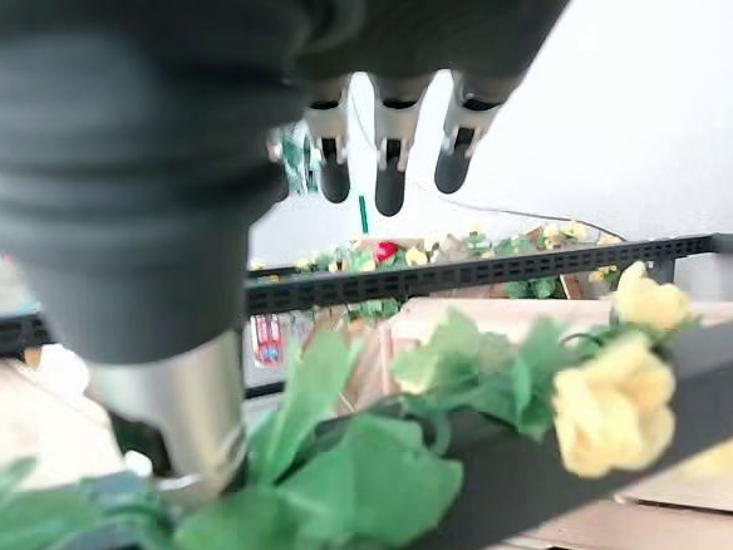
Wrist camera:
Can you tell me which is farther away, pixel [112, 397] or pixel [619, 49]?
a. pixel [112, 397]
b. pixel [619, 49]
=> b
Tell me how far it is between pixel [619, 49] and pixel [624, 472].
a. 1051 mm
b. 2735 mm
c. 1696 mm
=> a
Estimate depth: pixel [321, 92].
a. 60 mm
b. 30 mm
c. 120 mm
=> c
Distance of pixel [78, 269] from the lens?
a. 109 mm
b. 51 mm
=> b
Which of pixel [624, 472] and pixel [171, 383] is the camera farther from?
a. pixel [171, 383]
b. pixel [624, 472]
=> b
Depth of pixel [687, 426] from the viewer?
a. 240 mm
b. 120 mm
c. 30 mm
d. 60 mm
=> b
